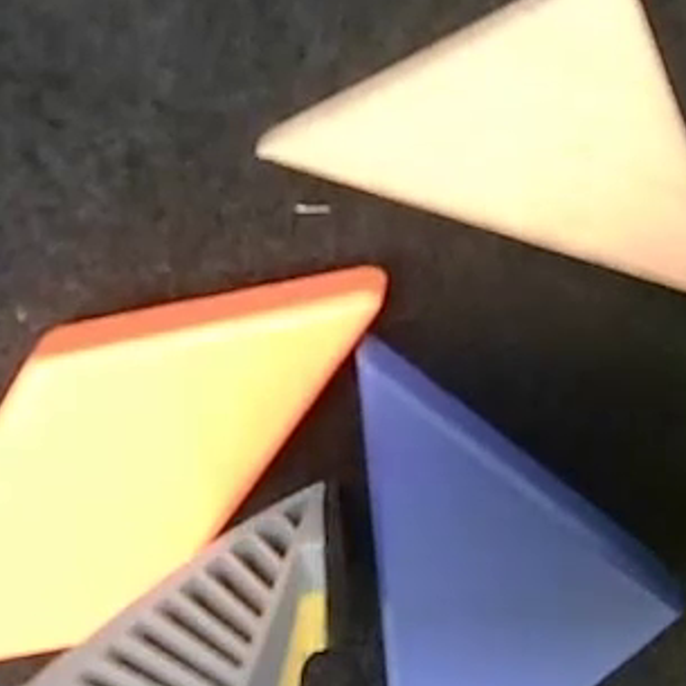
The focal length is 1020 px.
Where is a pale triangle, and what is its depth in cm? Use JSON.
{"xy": [538, 138], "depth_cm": 9.0}
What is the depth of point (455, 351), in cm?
10.7
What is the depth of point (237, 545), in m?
0.105
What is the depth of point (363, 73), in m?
0.094
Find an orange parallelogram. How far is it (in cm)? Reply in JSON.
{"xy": [124, 475], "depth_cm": 10.1}
